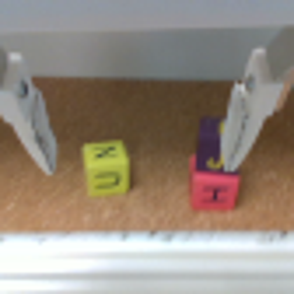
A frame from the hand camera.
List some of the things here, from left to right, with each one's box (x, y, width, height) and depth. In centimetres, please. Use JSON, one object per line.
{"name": "yellow letter cube", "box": [84, 140, 46, 56], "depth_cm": 29.6}
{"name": "red letter cube", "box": [189, 154, 49, 56], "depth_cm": 29.0}

